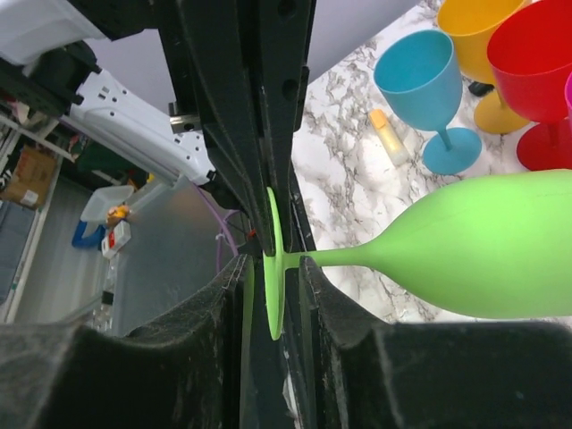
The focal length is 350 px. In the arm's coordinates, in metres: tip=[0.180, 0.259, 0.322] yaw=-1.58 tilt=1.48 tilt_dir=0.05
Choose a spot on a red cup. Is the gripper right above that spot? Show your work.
Red cup: at (529, 53)
Going straight down, the gripper lands at: (448, 370)
Error right in the picture ~ 0.169 m
Error up in the picture ~ 0.246 m
Picture right, in the arm's axes = (cos(yaw), sin(yaw)) = (cos(-1.58), sin(-1.58)) = (-0.009, -1.000)
Picture up, in the arm's axes = (-sin(yaw), cos(yaw)) = (1.000, -0.009)
Move = error right * picture right + error up * picture up = 0.169 * (-0.009, -1.000) + 0.246 * (1.000, -0.009) = (0.244, -0.171) m
Goal = tip + move = (0.180, 0.259) + (0.244, -0.171) = (0.424, 0.088) m
Distance to move = sqrt(0.244**2 + (-0.171)**2) = 0.298 m
Lined up (within 0.02 m)? 0.298 >= 0.02, so no
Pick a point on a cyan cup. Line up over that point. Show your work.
Cyan cup: at (417, 73)
Going straight down, the gripper lands at: (448, 370)
Error right in the picture ~ 0.071 m (measured parallel to the ground, though from here the point appears left of the landing spot)
Error up in the picture ~ 0.293 m
Picture right, in the arm's axes = (cos(yaw), sin(yaw)) = (cos(-1.58), sin(-1.58)) = (-0.009, -1.000)
Picture up, in the arm's axes = (-sin(yaw), cos(yaw)) = (1.000, -0.009)
Move = error right * picture right + error up * picture up = 0.071 * (-0.009, -1.000) + 0.293 * (1.000, -0.009) = (0.292, -0.074) m
Goal = tip + move = (0.180, 0.259) + (0.292, -0.074) = (0.472, 0.185) m
Distance to move = sqrt(0.292**2 + (-0.074)**2) = 0.301 m
Lined up before the move (within 0.02 m)? 0.301 >= 0.02, so no
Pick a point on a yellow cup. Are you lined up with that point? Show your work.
Yellow cup: at (469, 21)
Going straight down, the gripper lands at: (448, 370)
Error right in the picture ~ 0.139 m
Error up in the picture ~ 0.322 m
Picture right, in the arm's axes = (cos(yaw), sin(yaw)) = (cos(-1.58), sin(-1.58)) = (-0.009, -1.000)
Picture up, in the arm's axes = (-sin(yaw), cos(yaw)) = (1.000, -0.009)
Move = error right * picture right + error up * picture up = 0.139 * (-0.009, -1.000) + 0.322 * (1.000, -0.009) = (0.321, -0.142) m
Goal = tip + move = (0.180, 0.259) + (0.321, -0.142) = (0.501, 0.117) m
Distance to move = sqrt(0.321**2 + (-0.142)**2) = 0.351 m
Lined up (within 0.02 m)? 0.351 >= 0.02, so no
